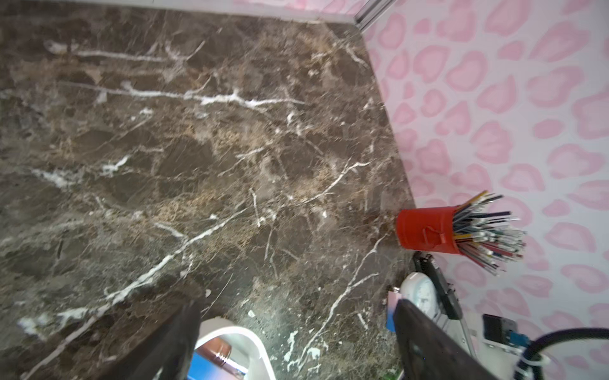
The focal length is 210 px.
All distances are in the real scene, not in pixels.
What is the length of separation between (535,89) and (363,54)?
333mm

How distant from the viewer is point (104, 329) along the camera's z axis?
216 mm

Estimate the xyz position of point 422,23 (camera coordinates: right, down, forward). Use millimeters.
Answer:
(282, -351, 480)

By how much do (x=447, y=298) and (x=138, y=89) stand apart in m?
0.684

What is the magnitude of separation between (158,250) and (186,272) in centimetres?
4.1

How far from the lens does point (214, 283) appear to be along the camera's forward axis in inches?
10.91

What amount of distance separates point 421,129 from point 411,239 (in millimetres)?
271

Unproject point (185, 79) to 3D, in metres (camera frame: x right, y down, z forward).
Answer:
(-0.151, -0.140, 0.289)

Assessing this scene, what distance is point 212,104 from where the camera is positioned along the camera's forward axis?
305 millimetres

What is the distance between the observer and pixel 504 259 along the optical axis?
1.254 ft

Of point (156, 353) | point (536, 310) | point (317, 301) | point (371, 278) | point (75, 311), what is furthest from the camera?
point (536, 310)

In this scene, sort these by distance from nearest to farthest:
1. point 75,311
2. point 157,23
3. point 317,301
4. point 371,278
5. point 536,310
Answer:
point 75,311, point 157,23, point 317,301, point 371,278, point 536,310

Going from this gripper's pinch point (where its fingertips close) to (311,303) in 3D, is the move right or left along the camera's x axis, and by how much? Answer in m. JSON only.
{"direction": "right", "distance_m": 0.023}

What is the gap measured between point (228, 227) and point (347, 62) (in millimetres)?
424

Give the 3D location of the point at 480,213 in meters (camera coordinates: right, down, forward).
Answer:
(0.329, 0.041, 0.381)

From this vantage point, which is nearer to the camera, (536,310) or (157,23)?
(157,23)

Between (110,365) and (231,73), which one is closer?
(110,365)

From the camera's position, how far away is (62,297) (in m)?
0.203

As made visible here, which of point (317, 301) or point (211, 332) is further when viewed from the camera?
point (317, 301)

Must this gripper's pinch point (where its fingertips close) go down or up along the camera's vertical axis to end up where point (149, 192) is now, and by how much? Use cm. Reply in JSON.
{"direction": "up", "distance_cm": 4.7}

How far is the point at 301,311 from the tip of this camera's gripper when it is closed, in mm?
279

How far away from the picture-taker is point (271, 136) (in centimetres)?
35.1

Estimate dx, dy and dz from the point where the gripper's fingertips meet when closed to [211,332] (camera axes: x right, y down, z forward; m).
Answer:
(-0.084, 0.081, 0.113)

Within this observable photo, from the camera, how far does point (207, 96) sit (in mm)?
301

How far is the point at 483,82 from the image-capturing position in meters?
0.439

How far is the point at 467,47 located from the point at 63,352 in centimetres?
74.8

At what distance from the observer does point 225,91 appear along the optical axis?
31.7 centimetres
